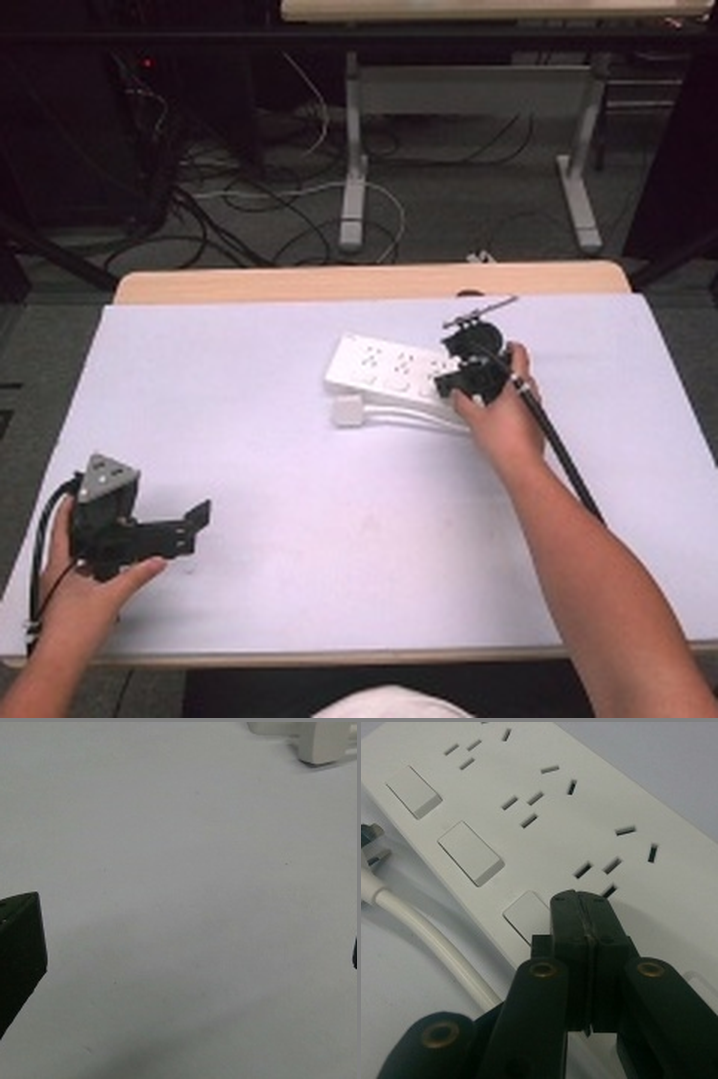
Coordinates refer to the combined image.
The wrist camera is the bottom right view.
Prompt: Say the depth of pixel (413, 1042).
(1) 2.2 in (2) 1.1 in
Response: 1

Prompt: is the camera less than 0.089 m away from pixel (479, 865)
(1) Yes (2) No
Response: 2

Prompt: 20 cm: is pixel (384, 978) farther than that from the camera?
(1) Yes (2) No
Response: 2

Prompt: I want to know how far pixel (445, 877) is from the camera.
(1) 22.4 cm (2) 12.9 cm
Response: 2

